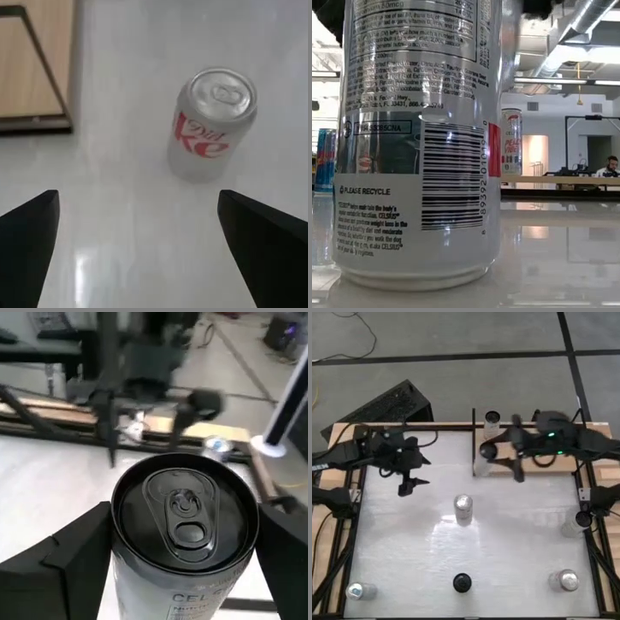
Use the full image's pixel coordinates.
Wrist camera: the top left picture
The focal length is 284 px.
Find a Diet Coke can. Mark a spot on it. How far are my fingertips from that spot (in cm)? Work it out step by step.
Where the fingertips would meet: at (139, 203), depth ~ 11.0 cm
Diet Coke can: at (210, 125), depth ~ 22.3 cm
Forward = object depth - fingertip depth = 22.3 - 11.0 = 11.3 cm
Right of the fingertips ~ 6.7 cm
Down from the fingertips ~ -4.2 cm
Distance = sqrt(forward**2 + right**2 + down**2) = sqrt(11.3**2 + 6.7**2 + (-4.2)**2) = 13.8 cm
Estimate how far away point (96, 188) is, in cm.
33.3
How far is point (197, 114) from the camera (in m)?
0.23
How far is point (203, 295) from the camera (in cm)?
27.9
